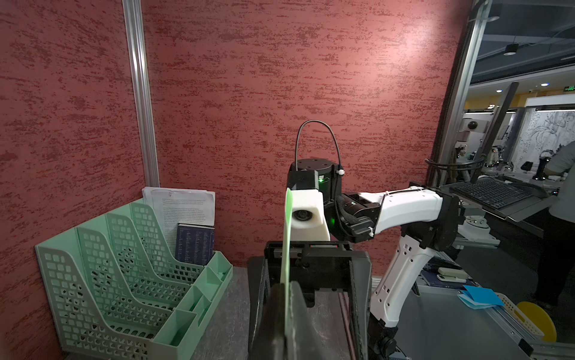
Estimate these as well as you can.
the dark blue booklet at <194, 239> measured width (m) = 0.132
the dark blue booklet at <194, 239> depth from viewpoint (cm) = 71.8
